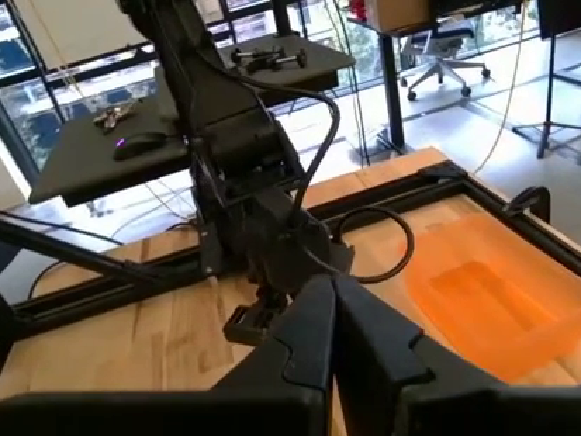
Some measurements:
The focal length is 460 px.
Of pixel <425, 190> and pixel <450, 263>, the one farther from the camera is pixel <425, 190>.
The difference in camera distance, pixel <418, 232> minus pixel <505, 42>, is -115 inches.
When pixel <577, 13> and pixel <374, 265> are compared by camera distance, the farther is pixel <577, 13>.
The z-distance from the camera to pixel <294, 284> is 15 inches.
